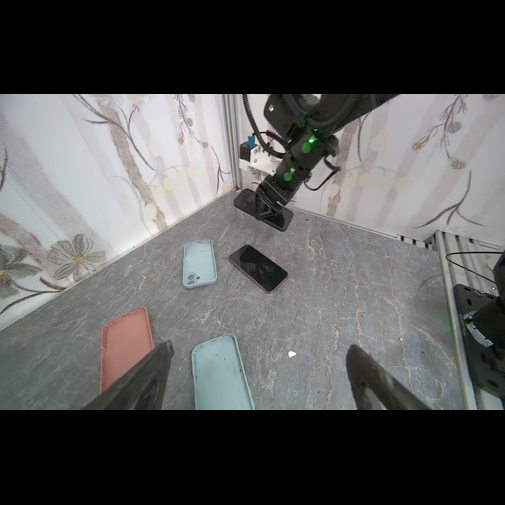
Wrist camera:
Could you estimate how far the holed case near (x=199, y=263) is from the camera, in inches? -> 17.5 inches.
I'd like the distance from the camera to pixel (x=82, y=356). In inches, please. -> 11.6 inches.
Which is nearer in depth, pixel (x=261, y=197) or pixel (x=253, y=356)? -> Pixel (x=253, y=356).
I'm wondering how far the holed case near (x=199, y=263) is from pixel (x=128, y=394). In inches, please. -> 15.3 inches.
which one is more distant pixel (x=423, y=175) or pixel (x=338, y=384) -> Pixel (x=423, y=175).
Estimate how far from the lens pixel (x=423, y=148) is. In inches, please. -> 17.7 inches.
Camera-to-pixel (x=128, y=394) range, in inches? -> 2.7 inches.
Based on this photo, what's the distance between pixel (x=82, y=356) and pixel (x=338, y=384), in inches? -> 16.4 inches.
